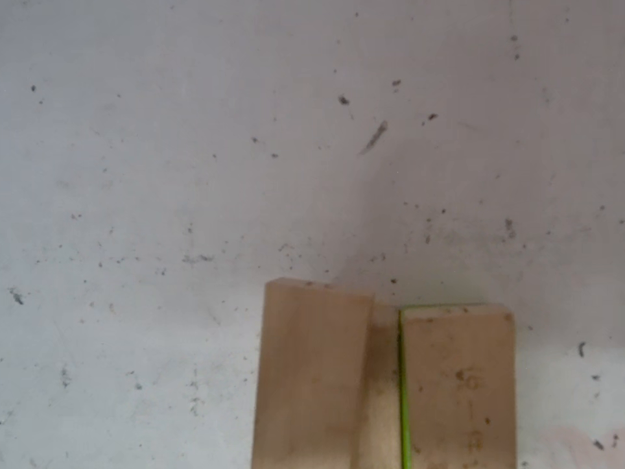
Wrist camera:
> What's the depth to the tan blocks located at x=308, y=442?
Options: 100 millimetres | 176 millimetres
100 millimetres
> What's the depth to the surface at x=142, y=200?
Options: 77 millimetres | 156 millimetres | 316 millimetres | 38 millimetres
156 millimetres
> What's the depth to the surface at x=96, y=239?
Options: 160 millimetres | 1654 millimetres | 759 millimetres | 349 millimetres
160 millimetres
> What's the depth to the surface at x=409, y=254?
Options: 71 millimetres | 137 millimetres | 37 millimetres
137 millimetres
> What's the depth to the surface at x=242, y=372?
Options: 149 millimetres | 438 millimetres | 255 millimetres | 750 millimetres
149 millimetres
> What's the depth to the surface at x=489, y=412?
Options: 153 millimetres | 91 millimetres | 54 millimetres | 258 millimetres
91 millimetres
